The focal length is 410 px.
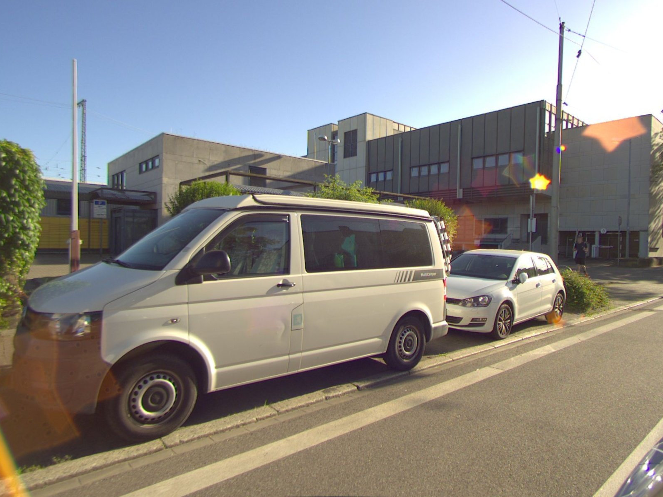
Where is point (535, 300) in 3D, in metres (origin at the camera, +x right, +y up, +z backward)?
(3.83, -0.93, -7.71)

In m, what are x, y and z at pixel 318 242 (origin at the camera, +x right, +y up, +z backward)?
(-0.13, 0.07, -4.27)

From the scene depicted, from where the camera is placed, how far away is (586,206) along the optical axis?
3632cm

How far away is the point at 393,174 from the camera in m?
48.4

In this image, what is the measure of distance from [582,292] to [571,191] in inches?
1241

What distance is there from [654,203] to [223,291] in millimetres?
40184

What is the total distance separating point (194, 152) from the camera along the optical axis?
23500mm

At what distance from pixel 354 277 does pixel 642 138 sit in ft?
128

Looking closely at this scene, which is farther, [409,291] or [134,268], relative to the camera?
[409,291]

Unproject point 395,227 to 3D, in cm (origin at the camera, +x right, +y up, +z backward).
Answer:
(77, 25, -500)

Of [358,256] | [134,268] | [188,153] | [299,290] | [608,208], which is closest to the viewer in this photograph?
[134,268]

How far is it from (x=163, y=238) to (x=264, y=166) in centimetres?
2342

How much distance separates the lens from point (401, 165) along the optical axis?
4735 centimetres

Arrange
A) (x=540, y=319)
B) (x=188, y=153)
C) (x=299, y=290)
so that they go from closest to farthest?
1. (x=299, y=290)
2. (x=540, y=319)
3. (x=188, y=153)

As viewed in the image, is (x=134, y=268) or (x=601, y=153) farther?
(x=601, y=153)

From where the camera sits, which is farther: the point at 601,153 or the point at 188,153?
the point at 601,153

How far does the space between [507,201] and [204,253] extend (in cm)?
4313

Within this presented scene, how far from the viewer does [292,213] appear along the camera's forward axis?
4132mm

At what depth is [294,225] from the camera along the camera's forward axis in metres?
4.14

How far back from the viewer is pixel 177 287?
132 inches

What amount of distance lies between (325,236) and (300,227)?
0.27 metres

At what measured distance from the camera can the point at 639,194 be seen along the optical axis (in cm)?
3334

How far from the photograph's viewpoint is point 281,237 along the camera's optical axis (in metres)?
4.26
